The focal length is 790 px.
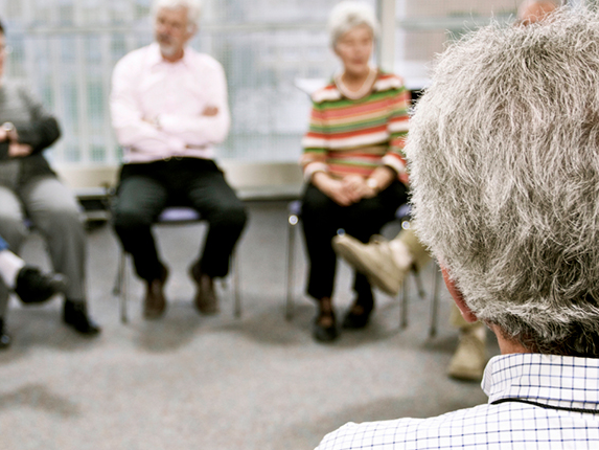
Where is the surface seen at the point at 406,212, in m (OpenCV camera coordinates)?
(0.42, -0.05, 3.21)

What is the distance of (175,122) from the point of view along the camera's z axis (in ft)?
11.3

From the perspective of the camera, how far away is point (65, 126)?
4.60 meters

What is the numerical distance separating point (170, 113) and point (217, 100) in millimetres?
221

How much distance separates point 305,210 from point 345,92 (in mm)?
536

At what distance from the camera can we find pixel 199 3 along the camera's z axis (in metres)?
3.56

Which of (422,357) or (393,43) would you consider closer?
(422,357)

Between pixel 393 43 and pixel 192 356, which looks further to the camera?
pixel 393 43

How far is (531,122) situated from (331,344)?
2.43 metres

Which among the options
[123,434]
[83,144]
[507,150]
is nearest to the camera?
[507,150]

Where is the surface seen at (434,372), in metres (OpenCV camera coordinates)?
(0.47, 0.52, 2.86)

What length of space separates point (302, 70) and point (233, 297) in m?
1.84

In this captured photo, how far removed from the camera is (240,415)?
2466 mm

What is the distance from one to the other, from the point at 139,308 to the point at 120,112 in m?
0.87

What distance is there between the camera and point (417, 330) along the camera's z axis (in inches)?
128

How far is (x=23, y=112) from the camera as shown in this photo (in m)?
3.35

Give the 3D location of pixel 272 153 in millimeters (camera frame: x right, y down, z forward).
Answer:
(-175, -448, 4956)

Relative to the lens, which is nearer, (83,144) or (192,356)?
(192,356)

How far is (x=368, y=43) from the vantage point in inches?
131

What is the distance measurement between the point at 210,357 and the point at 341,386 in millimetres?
512

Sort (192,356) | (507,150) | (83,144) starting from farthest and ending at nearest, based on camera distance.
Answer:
(83,144), (192,356), (507,150)

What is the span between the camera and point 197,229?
15.2 feet

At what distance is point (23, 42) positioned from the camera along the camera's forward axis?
4449 mm
